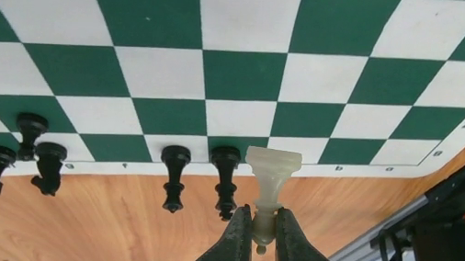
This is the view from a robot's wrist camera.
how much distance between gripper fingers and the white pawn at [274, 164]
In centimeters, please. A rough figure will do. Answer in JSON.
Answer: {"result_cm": 2}
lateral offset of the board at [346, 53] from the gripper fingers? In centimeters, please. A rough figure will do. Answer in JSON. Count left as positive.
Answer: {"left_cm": -4}
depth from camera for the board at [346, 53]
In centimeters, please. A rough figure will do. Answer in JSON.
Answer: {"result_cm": 18}
